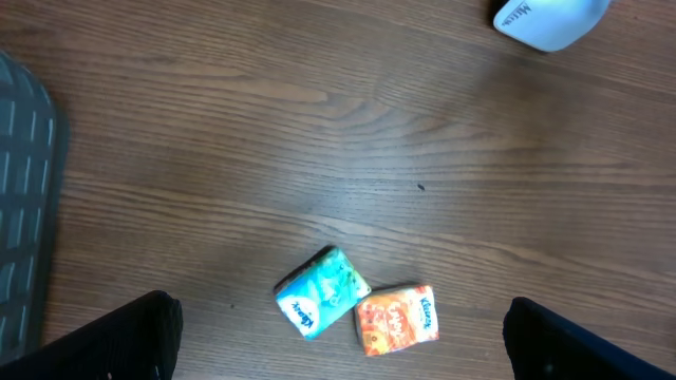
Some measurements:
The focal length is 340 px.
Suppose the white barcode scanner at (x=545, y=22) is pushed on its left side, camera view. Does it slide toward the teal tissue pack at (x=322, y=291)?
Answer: No
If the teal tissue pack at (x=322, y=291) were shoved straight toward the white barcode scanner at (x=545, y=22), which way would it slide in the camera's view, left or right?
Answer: Right
